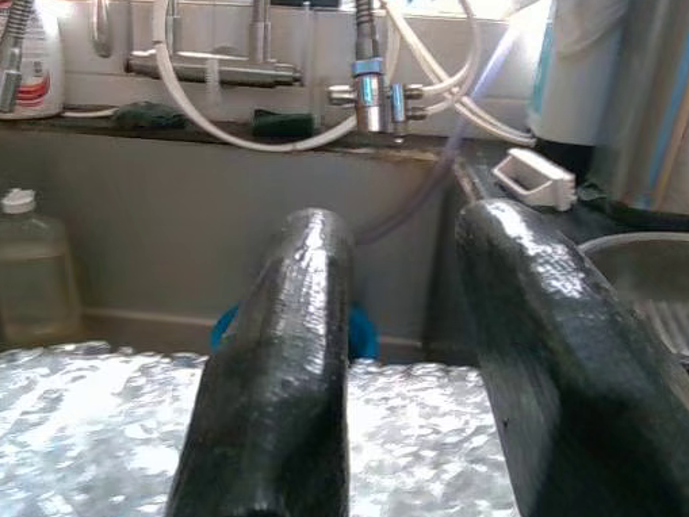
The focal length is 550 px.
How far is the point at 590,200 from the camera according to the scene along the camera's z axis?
1.244 ft

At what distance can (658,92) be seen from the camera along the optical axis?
1.079 ft

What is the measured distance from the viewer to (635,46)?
352mm

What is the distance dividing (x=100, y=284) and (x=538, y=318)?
61.4cm

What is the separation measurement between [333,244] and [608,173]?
1.143 feet

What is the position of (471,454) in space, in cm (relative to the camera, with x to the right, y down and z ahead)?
(2.9, 4.5, 13.0)

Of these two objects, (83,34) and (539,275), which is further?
(83,34)

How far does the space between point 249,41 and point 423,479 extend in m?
0.485

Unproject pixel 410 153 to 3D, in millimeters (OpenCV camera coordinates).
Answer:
(64, -104, 530)

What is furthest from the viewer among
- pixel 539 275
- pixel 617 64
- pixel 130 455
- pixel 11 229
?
pixel 11 229

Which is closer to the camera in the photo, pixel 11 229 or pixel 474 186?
pixel 474 186

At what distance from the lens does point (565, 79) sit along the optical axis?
0.421 metres

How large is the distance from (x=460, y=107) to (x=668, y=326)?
0.303 m

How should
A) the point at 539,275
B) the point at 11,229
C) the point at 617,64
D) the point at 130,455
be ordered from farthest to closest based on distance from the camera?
the point at 11,229 → the point at 617,64 → the point at 130,455 → the point at 539,275

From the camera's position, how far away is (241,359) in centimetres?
6.1

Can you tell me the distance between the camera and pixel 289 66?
52.2 cm

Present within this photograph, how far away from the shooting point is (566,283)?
0.223ft

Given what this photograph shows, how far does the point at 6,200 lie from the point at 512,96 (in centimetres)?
51.5

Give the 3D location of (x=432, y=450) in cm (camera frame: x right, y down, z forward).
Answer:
(2.0, 4.5, 13.0)

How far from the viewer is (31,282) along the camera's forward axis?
0.541 m

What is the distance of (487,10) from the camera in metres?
0.526

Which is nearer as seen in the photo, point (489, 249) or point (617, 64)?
point (489, 249)

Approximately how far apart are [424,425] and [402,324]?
0.461 metres
